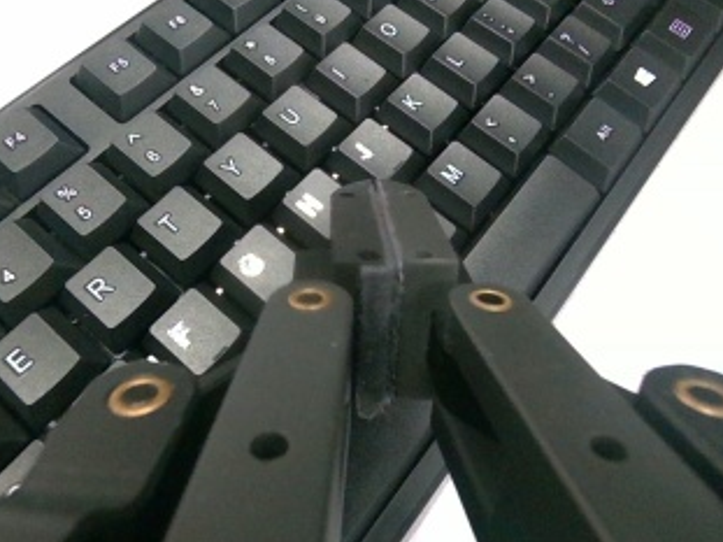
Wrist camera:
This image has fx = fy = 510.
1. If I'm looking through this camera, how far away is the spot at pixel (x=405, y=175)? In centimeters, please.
Looks like 11.8 centimeters.
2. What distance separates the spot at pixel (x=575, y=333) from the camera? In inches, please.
5.0 inches.
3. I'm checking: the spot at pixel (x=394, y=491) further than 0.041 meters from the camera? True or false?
true
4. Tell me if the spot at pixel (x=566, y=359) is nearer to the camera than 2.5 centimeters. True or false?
false
